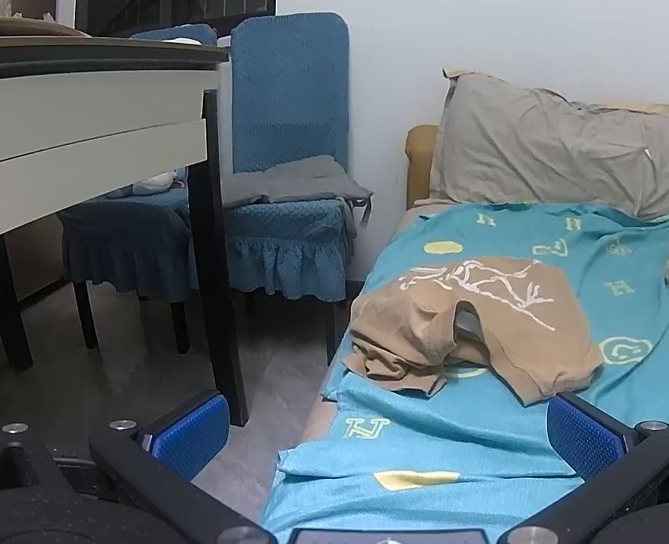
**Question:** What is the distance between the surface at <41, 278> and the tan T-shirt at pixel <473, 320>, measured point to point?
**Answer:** 174.3 cm

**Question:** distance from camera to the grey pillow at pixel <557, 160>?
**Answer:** 111.1 cm

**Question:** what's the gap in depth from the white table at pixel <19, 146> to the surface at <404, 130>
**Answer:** 97.7 cm

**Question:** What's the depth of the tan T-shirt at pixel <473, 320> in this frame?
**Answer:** 49.1 cm

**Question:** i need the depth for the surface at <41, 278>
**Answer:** 167.3 cm

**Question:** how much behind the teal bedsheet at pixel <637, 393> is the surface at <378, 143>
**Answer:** 102.5 cm

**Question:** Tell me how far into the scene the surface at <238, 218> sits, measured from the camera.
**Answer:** 114.6 cm

